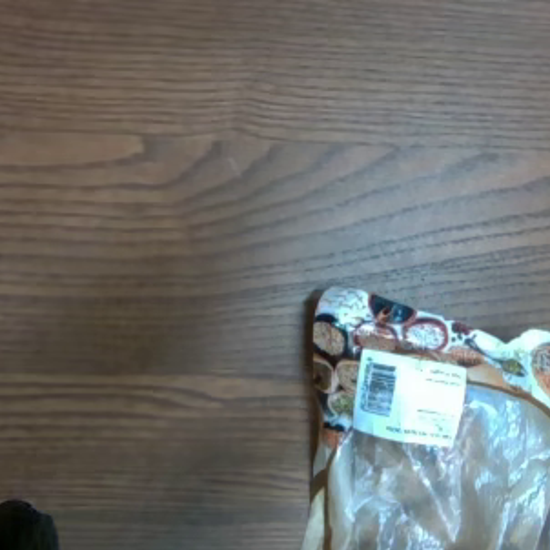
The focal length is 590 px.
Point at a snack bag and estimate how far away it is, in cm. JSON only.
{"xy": [450, 407], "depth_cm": 27.0}
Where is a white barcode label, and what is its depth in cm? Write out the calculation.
Position in the image: (410, 392)
Endpoints: (357, 390), (461, 409)
Size in the image = sqrt((461 - 357)^2 + (409 - 390)^2) = 106 px
Real size ≈ 4.8 cm
Depth = focal length * real size / size in the image = 590 * 4.8 / 106 = 26.7 cm
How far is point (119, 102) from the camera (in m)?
0.298
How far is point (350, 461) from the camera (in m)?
0.286
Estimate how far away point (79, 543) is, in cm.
30.6
